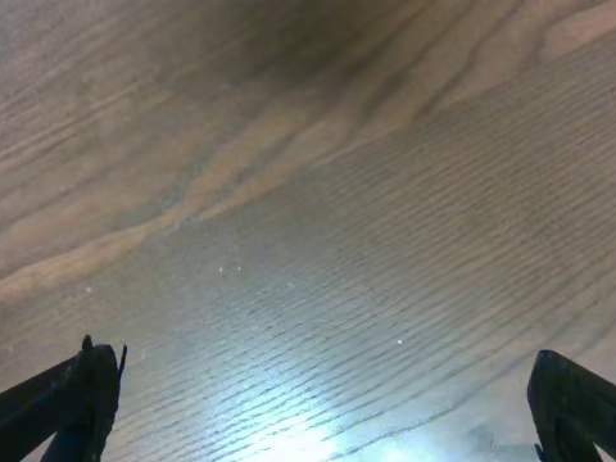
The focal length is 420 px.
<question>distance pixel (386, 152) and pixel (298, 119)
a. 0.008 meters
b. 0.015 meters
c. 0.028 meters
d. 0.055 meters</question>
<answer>d</answer>
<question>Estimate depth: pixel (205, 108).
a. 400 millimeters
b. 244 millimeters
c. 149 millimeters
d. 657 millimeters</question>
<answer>b</answer>
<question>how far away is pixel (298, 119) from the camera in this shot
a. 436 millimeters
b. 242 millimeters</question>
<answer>b</answer>
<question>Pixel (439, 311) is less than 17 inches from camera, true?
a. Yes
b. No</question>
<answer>a</answer>
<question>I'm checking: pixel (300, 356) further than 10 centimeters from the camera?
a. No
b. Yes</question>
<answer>b</answer>
